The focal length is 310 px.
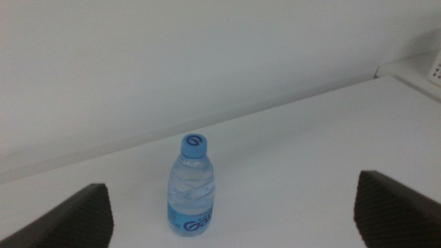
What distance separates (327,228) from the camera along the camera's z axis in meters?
0.487

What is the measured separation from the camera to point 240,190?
53.2cm

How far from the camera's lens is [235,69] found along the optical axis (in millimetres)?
677

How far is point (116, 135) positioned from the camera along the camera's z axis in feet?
2.042

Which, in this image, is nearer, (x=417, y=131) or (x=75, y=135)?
(x=75, y=135)

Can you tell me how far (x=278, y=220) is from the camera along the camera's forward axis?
49.1 centimetres

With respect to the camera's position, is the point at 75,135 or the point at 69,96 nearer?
the point at 69,96

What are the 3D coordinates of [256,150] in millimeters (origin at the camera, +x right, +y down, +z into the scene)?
(63, 50, 608)

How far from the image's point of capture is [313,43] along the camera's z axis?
0.744 meters

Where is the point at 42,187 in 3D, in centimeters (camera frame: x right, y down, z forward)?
(-28.6, 9.8, 49.4)

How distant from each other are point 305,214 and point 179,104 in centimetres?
33.0

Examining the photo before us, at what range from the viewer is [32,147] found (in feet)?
1.782

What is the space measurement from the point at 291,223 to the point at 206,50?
1.160 feet

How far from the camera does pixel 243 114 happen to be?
2.551 ft

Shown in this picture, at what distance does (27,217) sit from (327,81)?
29.39 inches

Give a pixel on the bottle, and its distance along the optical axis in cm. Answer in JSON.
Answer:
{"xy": [190, 186], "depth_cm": 39.8}

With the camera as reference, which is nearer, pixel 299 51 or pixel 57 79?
pixel 57 79

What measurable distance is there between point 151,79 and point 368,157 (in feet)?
1.474
